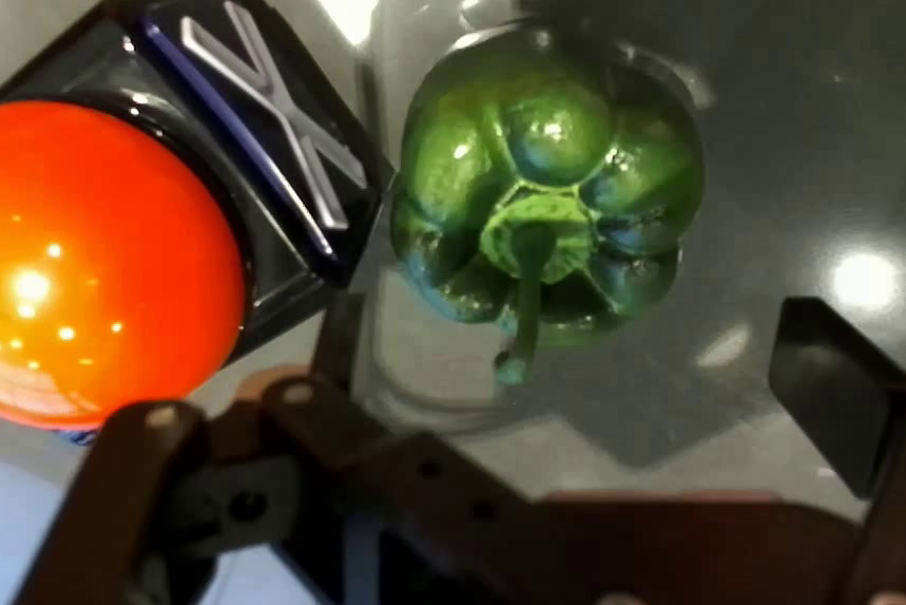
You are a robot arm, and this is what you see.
> A puck slides from the orange dome button at (68, 268) horizontally toward the right border of the image. Will it go over the image's central vertical line?
yes
> Viewed in portrait after a clockwise quarter-turn, does the orange dome button at (68, 268) lie toward the bottom or top?
top
